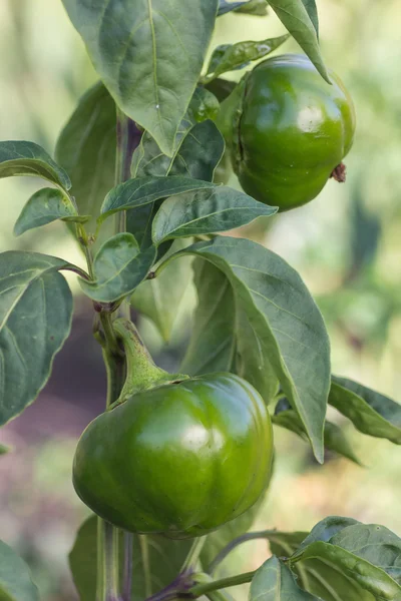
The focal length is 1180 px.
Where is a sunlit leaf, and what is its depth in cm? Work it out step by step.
Position in the image: (118, 268)
Endpoints: (91, 297), (150, 246)
Apparent span = √((150 - 91)² + (297 - 246)²) = 78 px
True span ≈ 2.5 cm
Depth = focal length × true span / apparent span = 1180 × 2.5 / 78 = 37.8 cm
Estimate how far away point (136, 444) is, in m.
0.39
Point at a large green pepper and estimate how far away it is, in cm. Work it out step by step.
Position in the image: (177, 456)
Endpoints: (77, 490), (270, 426)
Apparent span = √((270 - 77)² + (490 - 426)²) = 203 px
True span ≈ 6.9 cm
Depth = focal length × true span / apparent span = 1180 × 6.9 / 203 = 40.1 cm
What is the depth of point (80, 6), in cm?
36.6
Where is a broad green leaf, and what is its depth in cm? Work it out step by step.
Position in the image: (278, 327)
Endpoints: (234, 238), (322, 459)
Apparent span = √((322 - 234)² + (459 - 238)²) = 238 px
True span ≈ 8.2 cm
Depth = focal length × true span / apparent span = 1180 × 8.2 / 238 = 40.7 cm
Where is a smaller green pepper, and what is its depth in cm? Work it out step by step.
Position in the image: (288, 130)
Endpoints: (282, 210), (292, 56)
Apparent span = √((292 - 282)² + (210 - 56)²) = 154 px
True span ≈ 6.1 cm
Depth = focal length × true span / apparent span = 1180 × 6.1 / 154 = 46.7 cm
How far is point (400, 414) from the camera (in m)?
0.47
